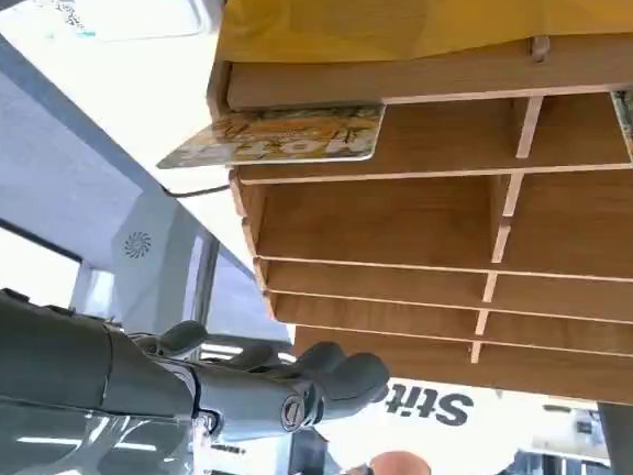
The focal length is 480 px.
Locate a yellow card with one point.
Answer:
[279, 137]

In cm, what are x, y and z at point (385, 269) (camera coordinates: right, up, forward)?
(2.8, -1.4, 20.7)

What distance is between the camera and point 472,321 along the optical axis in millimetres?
215

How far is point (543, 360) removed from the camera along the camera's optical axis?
0.742ft

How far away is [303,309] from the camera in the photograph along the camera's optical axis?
0.231 metres

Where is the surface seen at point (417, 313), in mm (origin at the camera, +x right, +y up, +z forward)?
(45, -35, 222)

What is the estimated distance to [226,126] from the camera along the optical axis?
0.439 ft

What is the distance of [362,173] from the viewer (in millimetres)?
158

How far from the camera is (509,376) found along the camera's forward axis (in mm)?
226

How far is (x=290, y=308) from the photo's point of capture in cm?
23.3

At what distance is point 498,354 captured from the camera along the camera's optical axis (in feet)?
0.753

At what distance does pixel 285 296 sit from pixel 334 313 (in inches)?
1.00
